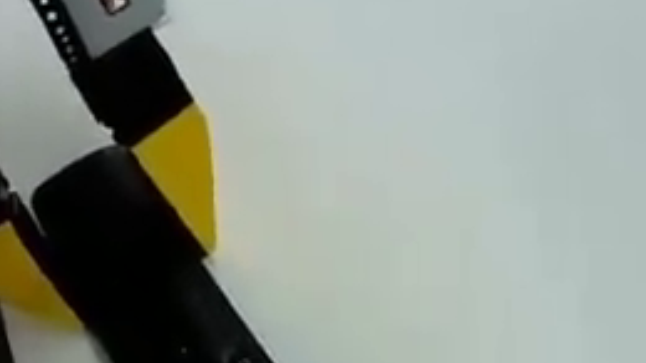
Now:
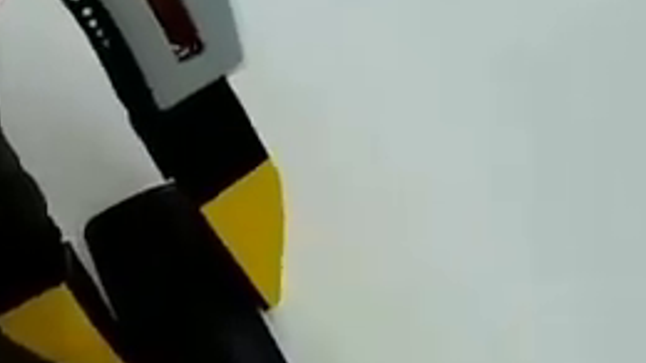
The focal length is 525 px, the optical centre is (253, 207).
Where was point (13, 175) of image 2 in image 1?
out of view
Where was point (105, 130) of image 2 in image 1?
[61, 110]
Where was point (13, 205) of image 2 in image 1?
out of view
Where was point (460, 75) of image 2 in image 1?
[418, 52]
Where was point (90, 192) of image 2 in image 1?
[45, 163]
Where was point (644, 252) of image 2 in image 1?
[613, 224]
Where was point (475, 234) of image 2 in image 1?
[431, 204]
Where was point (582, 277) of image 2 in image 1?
[546, 248]
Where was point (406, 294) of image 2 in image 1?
[358, 263]
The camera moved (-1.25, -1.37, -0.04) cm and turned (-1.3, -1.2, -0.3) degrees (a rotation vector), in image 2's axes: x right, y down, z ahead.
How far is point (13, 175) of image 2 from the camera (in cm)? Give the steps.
In image 1: out of view, so can't triangulate
Estimated depth ≈ 11.7 cm
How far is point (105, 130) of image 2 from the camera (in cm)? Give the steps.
In image 1: (61, 110)
Lens distortion: too large to triangulate
Estimated depth ≈ 19.6 cm
